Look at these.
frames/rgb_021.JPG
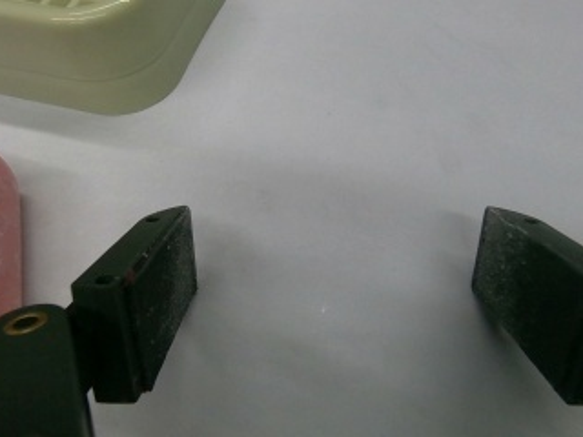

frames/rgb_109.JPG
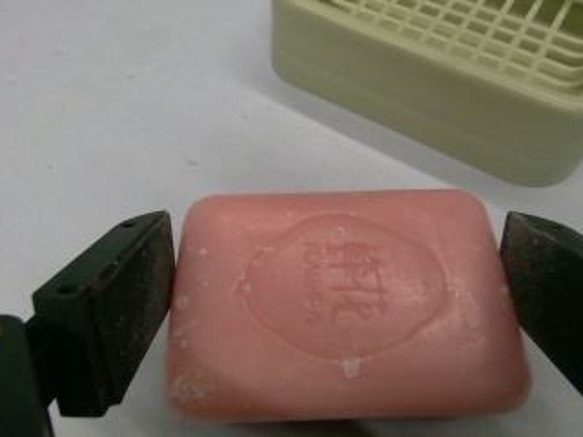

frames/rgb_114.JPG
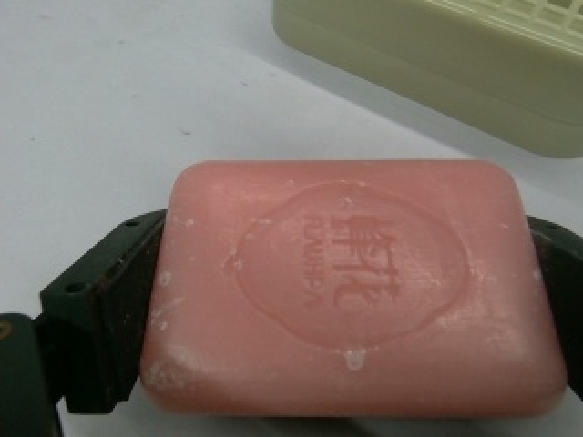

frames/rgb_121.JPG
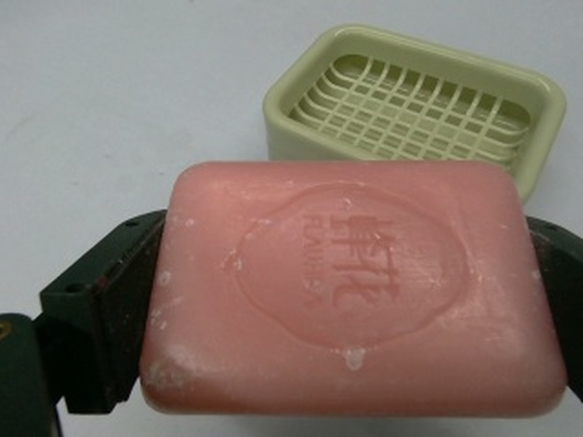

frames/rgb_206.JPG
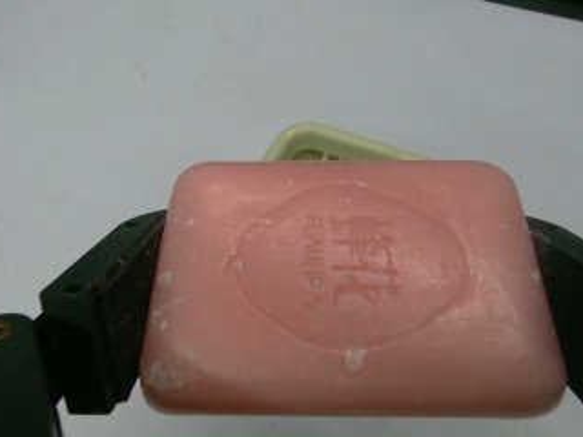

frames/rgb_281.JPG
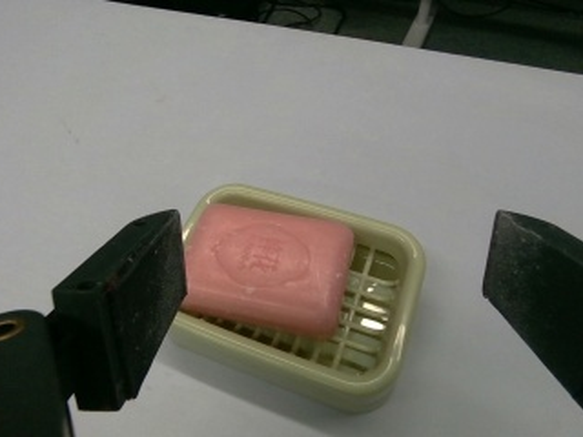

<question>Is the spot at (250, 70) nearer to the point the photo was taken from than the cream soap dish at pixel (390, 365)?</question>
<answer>no</answer>
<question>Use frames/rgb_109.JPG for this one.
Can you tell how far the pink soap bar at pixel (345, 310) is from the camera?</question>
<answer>I'd estimate 0.075 m.</answer>
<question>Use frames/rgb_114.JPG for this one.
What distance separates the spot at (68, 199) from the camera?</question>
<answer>Close to 0.118 m.</answer>
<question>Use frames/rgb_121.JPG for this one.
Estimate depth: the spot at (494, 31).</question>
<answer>Roughly 0.243 m.</answer>
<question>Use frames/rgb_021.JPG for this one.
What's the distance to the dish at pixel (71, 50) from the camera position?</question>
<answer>Somewhere near 0.111 m.</answer>
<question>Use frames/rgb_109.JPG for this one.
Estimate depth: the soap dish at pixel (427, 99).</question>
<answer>It's roughly 0.125 m from the lens.</answer>
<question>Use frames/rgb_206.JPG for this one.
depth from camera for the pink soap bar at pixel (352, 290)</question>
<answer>Estimated at 0.072 m.</answer>
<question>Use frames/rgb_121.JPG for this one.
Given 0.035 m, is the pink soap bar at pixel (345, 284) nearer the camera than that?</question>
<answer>no</answer>
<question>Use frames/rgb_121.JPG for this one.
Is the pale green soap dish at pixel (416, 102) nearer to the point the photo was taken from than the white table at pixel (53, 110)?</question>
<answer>yes</answer>
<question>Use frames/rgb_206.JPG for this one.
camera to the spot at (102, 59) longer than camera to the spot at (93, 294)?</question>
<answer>yes</answer>
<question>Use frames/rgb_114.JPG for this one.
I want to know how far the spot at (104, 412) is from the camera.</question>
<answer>Approximately 0.067 m.</answer>
